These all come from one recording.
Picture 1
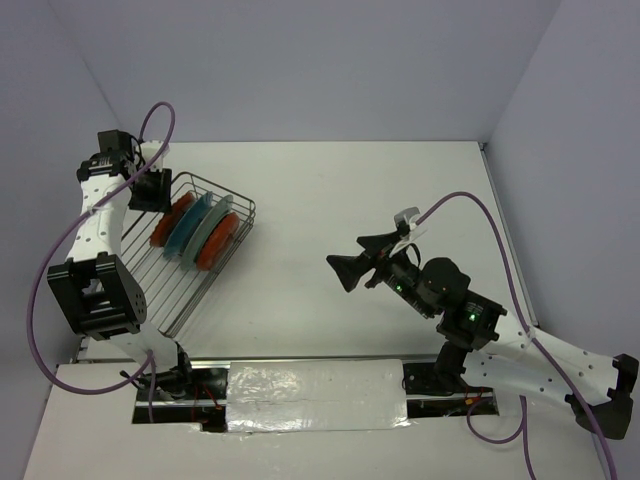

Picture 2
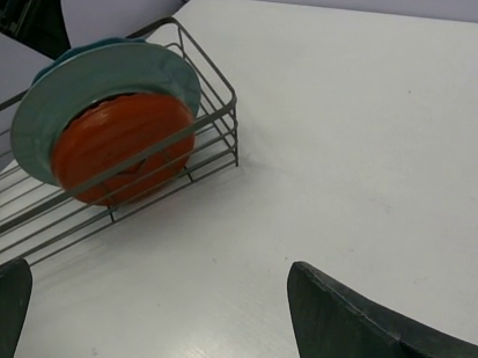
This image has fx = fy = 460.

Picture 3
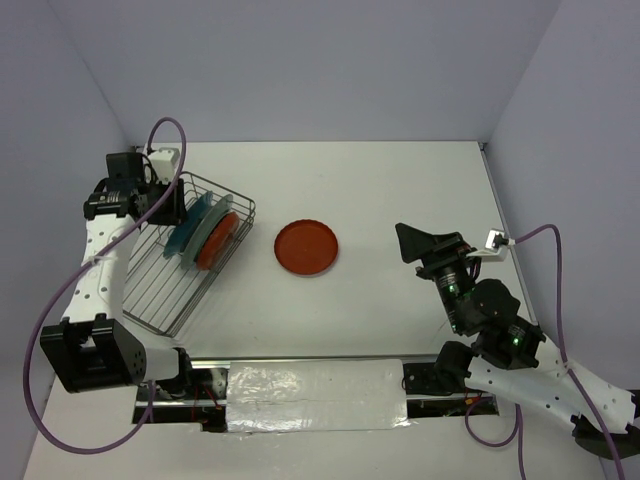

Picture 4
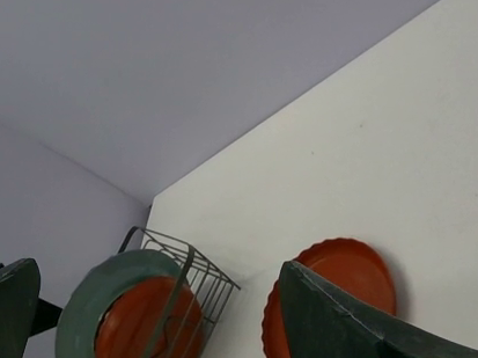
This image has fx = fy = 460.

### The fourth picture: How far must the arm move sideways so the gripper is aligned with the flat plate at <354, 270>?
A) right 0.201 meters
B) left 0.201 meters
A

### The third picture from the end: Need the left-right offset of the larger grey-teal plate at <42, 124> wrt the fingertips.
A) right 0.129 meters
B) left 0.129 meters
B

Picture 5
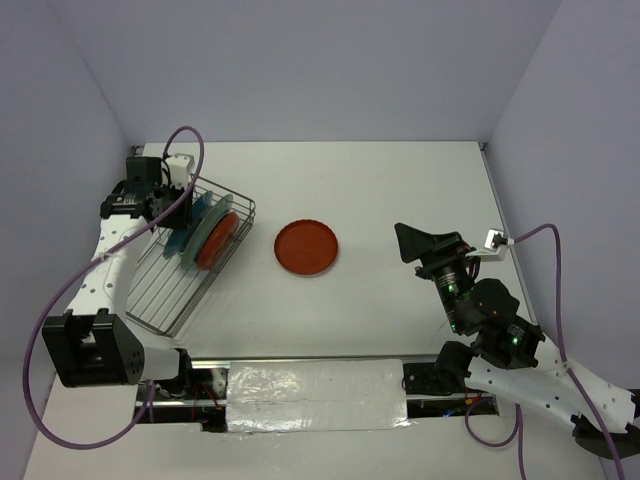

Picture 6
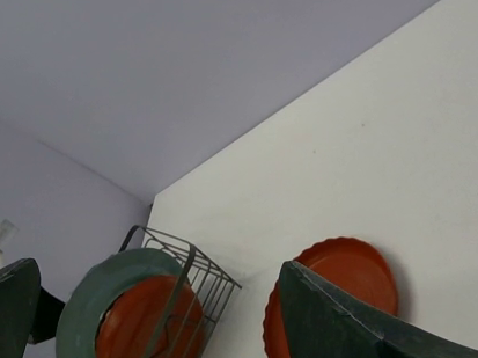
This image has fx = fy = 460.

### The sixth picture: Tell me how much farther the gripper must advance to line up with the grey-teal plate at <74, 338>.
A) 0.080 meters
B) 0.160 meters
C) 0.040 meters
B

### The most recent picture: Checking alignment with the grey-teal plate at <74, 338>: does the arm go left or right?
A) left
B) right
A

